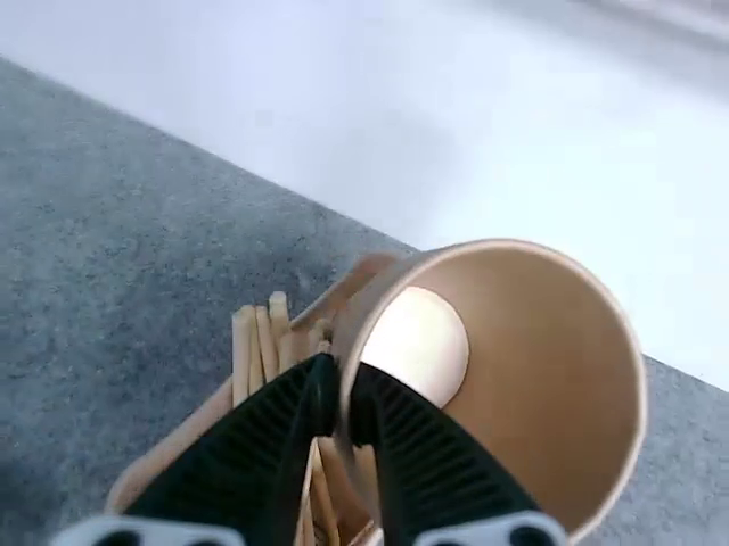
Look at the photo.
<question>Nearer to camera: the point at [672, 485], or the point at [140, 185]?</question>
<answer>The point at [672, 485]</answer>
<question>Nearer to camera: the point at [164, 253], or the point at [11, 101]?</question>
<answer>The point at [164, 253]</answer>
<question>Nearer to camera: the point at [189, 319], or the point at [566, 50]?</question>
<answer>The point at [566, 50]</answer>
<question>What's the camera's distance to the point at [79, 139]?</question>
<answer>18.1 inches</answer>
<question>What distance separates the point at [79, 139] from the point at [140, 185]?</question>
<answer>3.3 inches</answer>
